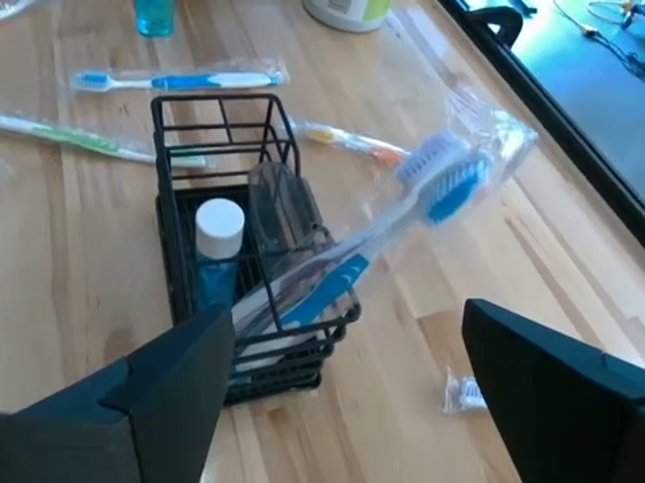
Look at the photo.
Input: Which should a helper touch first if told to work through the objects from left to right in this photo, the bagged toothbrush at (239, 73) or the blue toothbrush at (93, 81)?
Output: the blue toothbrush
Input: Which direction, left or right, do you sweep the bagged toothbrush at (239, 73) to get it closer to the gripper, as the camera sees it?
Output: right
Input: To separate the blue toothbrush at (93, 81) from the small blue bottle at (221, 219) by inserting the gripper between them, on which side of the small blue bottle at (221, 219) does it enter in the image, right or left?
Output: left
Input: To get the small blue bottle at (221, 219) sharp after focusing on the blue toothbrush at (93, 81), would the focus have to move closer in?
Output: yes
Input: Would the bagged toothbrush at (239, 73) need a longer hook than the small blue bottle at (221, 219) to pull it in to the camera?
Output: yes
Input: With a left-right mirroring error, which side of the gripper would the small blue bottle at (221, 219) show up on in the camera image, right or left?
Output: right
